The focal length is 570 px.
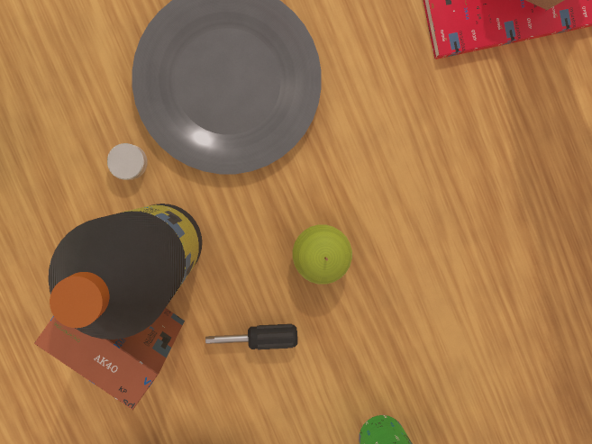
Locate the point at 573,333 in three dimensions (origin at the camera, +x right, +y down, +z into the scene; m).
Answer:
(0.320, 0.129, 0.673)

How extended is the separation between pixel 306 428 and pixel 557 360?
300 mm

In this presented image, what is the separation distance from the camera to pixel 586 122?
65.6 centimetres

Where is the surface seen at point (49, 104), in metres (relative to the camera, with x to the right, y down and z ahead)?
(-0.273, -0.130, 0.609)

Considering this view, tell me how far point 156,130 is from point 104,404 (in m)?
0.316

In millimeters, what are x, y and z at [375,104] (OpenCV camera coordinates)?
(89, -132, 636)

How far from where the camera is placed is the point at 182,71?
61.4 cm

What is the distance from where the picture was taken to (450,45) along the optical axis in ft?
2.036

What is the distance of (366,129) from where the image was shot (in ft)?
2.092

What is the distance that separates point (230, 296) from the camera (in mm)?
640

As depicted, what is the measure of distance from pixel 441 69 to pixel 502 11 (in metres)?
0.088

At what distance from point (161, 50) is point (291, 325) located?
13.11 inches

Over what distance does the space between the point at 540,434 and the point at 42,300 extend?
592 mm

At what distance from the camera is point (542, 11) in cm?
62.5

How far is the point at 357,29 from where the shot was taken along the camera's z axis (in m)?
0.629

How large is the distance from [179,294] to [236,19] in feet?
1.025

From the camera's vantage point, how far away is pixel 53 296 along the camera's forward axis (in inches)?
12.57

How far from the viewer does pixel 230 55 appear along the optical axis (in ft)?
2.022
